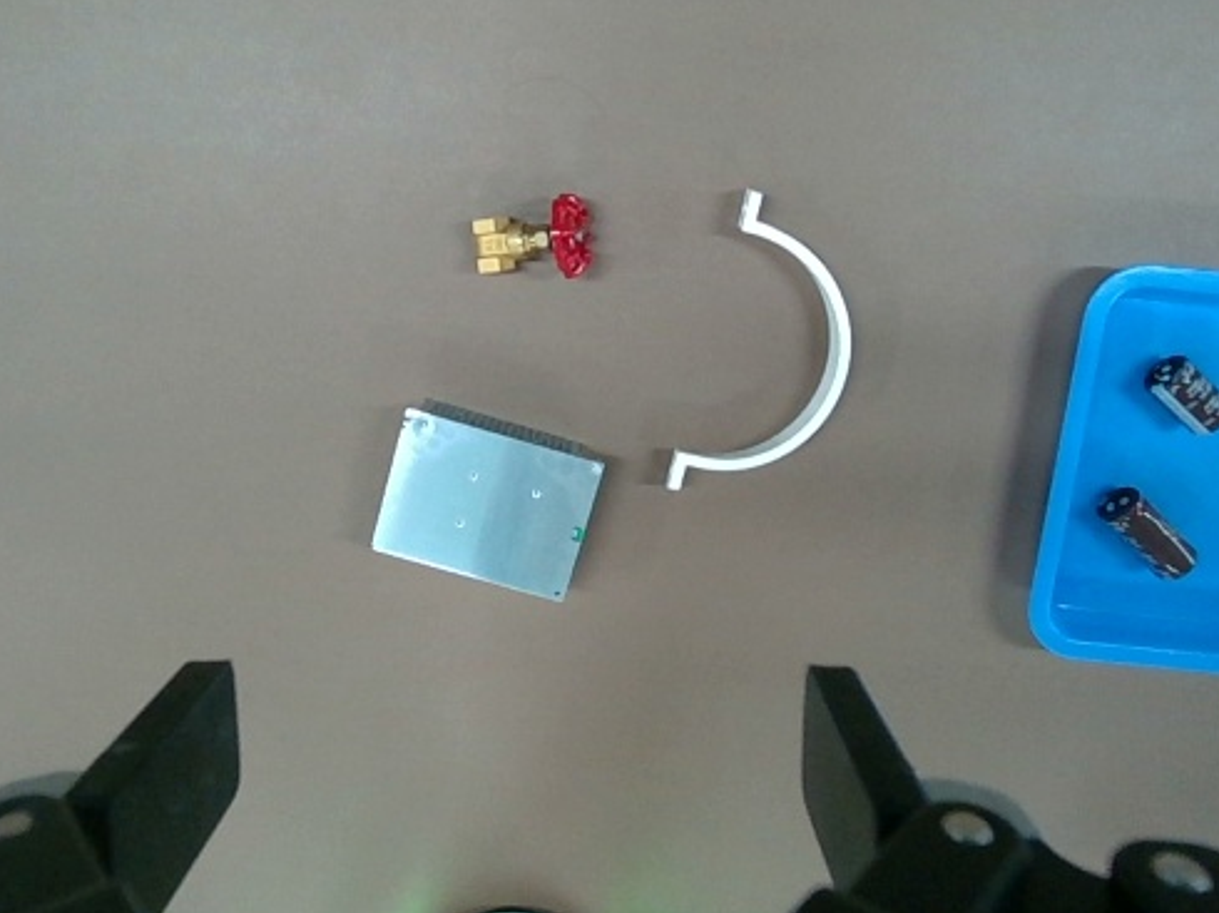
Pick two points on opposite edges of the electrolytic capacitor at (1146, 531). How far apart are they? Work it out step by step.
Actual span ≈ 7.2 cm
Edges: (1108, 493), (1188, 572)
Apparent span = sqrt((1188 - 1108)^2 + (572 - 493)^2) = 112 px
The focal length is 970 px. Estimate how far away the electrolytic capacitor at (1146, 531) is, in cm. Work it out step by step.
Depth = focal length * actual span / apparent span = 970 * 7.2 / 112 = 62.4 cm
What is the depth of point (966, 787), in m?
0.683
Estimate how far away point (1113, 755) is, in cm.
67.7
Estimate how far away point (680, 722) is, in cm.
67.8
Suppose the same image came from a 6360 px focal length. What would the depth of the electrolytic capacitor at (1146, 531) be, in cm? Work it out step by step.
Depth = focal length * actual span / apparent span = 6360 * 7.2 / 112 = 408.9 cm
